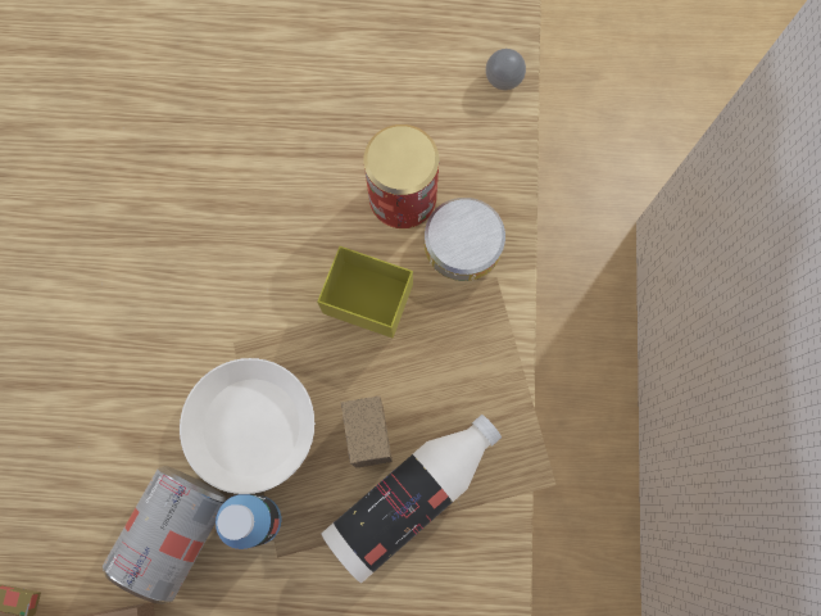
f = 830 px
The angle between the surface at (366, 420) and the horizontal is 0 degrees.
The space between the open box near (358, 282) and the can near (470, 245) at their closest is 1.1 inches.
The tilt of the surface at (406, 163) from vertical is 90 degrees.
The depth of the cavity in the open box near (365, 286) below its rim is 2.0 inches.
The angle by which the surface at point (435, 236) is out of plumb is 88 degrees.
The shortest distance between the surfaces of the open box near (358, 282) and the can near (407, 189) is 2.0 inches.
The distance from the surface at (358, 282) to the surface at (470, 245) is 5.0 inches.
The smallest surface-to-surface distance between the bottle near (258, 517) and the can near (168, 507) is 0.2 inches.
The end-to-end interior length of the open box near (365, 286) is 3.0 inches.
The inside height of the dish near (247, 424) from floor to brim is 0.9 inches.
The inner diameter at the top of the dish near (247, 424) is 5.2 inches.
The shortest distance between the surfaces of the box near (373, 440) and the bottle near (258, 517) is 3.4 inches.
